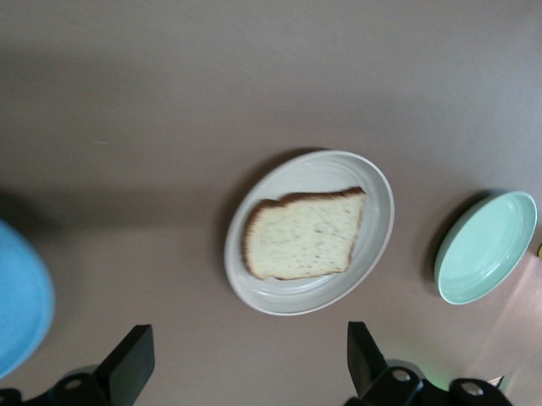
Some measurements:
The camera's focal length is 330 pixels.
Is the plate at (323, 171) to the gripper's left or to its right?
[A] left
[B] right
B
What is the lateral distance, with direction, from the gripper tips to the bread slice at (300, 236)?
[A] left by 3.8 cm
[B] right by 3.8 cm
B
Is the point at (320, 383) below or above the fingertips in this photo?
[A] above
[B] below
B
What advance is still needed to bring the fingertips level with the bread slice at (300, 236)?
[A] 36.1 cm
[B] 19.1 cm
B
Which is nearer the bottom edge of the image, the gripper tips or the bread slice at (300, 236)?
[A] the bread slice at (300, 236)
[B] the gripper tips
B
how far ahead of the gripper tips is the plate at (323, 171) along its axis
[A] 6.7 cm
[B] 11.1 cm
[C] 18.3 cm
C
